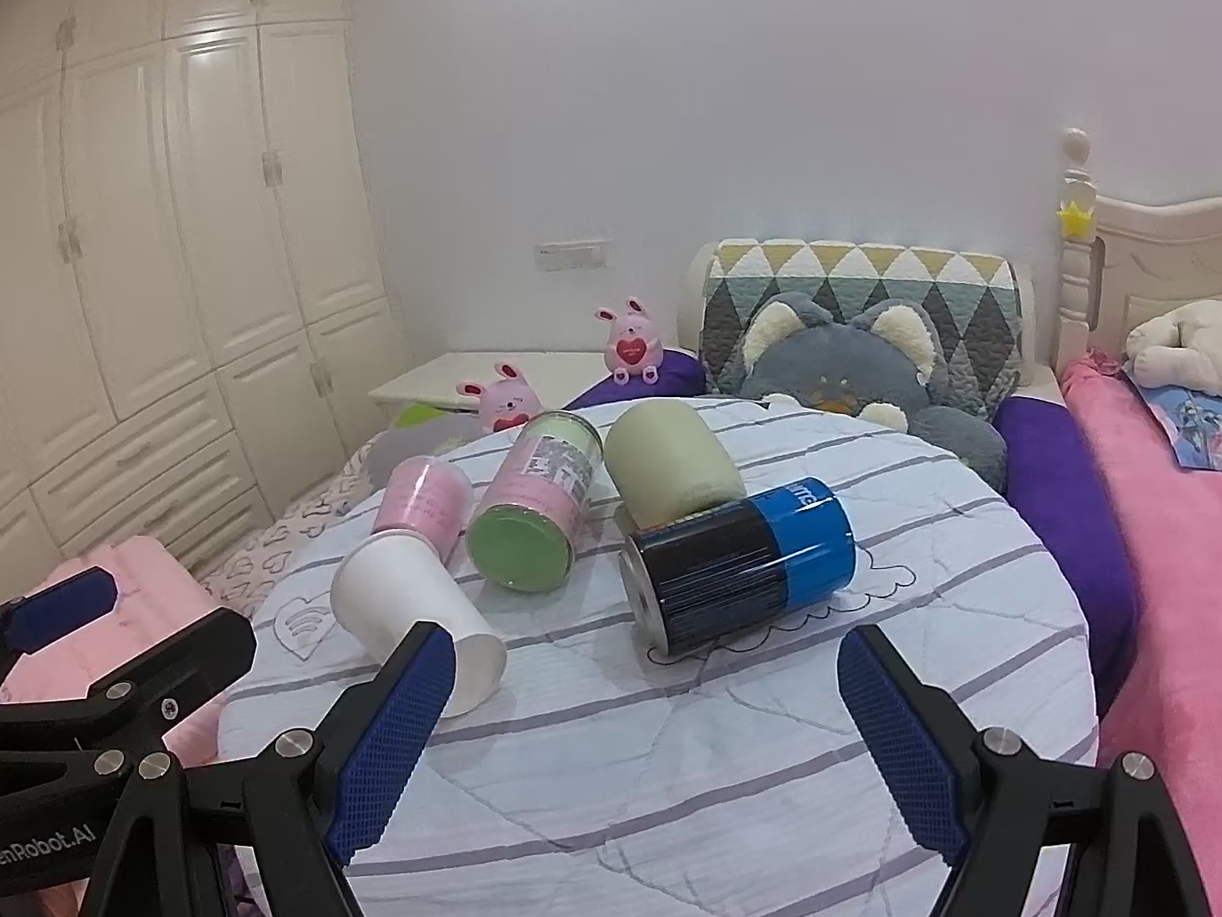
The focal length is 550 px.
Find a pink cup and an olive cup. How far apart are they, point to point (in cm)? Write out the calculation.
Pink cup: at (422, 499), depth ~ 34.7 cm
Olive cup: at (672, 459), depth ~ 32.7 cm
Difference in the image plane ~ 16.6 cm
Depth difference = 34.7 - 32.7 = 2.0 cm
Total distance = sqrt(difference in the image plane**2 + depth difference**2) = sqrt(16.6**2 + 2.0**2) = 16.7 cm
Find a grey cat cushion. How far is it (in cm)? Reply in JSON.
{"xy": [848, 366], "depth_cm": 87.7}
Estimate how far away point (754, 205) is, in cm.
113.7
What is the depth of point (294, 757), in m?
0.064
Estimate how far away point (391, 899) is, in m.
0.157
